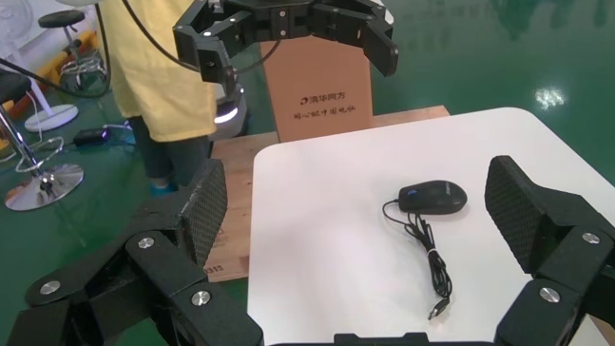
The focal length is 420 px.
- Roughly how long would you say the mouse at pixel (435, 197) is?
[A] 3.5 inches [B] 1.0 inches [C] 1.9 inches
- A
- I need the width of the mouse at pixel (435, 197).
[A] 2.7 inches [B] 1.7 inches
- B
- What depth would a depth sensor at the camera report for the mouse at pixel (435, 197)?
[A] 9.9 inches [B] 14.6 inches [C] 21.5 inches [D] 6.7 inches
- C
